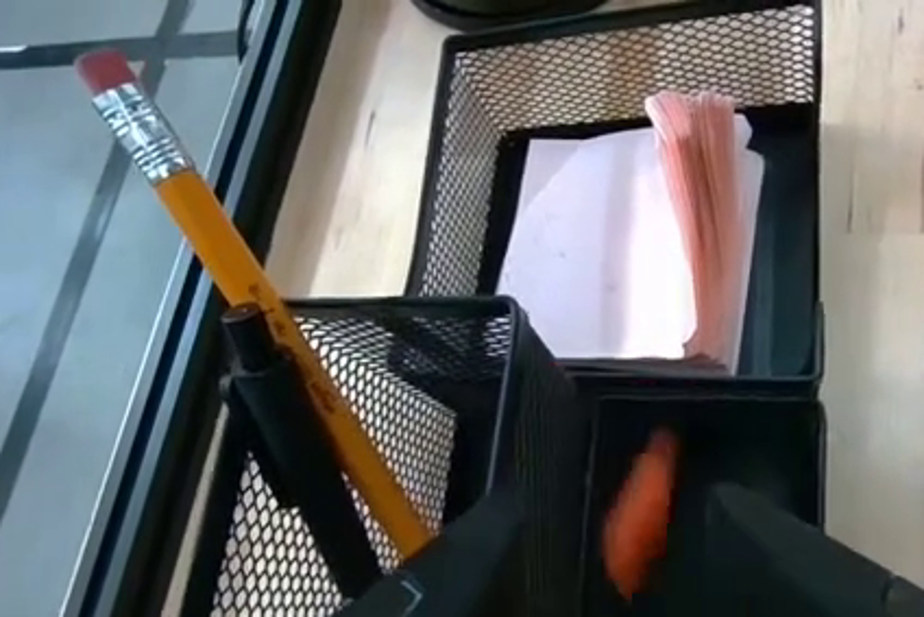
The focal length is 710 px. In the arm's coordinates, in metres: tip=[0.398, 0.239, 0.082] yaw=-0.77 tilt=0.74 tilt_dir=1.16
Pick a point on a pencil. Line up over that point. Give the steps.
Pencil: at (129, 110)
Spot straight below the gripper: (711, 574)
Gap right in the picture ≈ -0.066 m
Gap up in the picture ≈ 0.059 m
Picture right, in the arm's axes = (cos(yaw), sin(yaw)) = (cos(-0.77), sin(-0.77)) = (0.718, -0.696)
Picture up, in the arm's axes = (-sin(yaw), cos(yaw)) = (0.696, 0.718)
Move = gap right × picture right + gap up × picture up = -0.066 × (0.718, -0.696) + 0.059 × (0.696, 0.718) = (-0.006, 0.088) m
New position = tip + move = (0.398, 0.239) + (-0.006, 0.088) = (0.392, 0.327) m
Length of the move = √((-0.006)² + 0.088²) = 0.088 m
Lined up before moving (within 0.02 m)? 0.088 ≥ 0.02, so no
